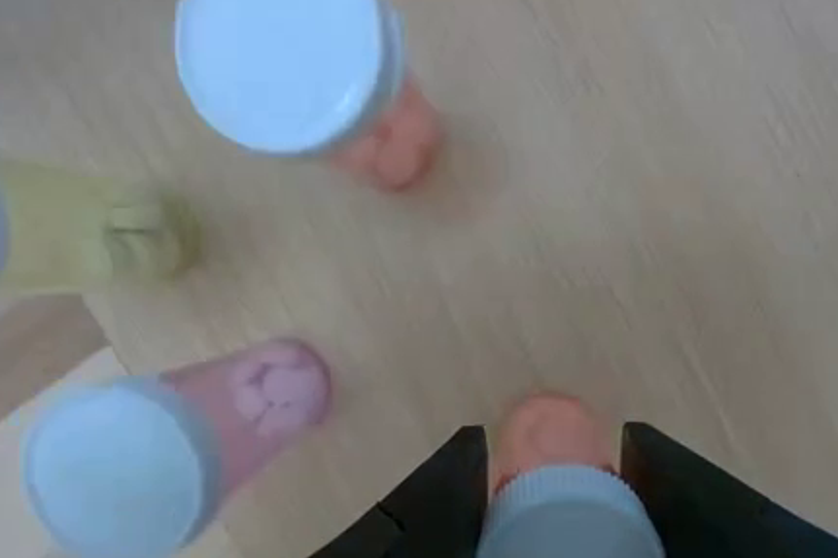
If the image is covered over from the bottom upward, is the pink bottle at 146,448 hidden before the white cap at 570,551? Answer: no
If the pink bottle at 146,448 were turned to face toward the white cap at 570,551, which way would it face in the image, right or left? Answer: right
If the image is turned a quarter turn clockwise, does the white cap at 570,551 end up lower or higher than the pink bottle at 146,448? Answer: lower
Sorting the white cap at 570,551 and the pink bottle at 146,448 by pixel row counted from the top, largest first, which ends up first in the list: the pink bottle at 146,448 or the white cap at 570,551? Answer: the white cap
